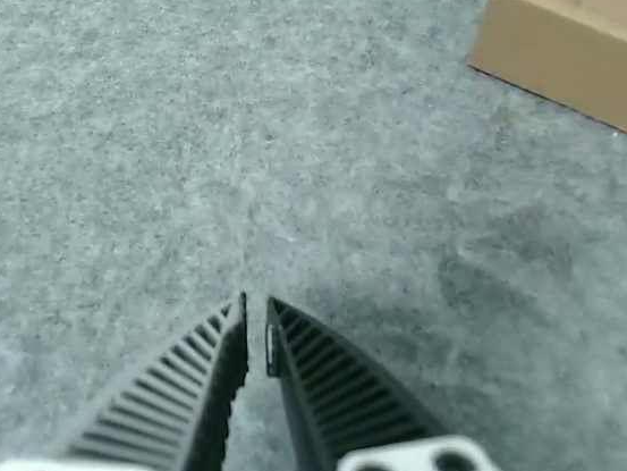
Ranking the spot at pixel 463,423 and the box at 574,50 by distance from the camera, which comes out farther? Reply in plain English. Between the spot at pixel 463,423 and the box at 574,50, the one lying at greater depth is the box at 574,50.
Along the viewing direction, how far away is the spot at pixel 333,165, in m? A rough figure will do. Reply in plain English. The estimated depth of the spot at pixel 333,165 from the camera is 0.19 m.
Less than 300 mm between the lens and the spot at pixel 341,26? yes
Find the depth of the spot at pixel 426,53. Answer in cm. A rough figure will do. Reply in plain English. The distance between the lens and the spot at pixel 426,53 is 21 cm.
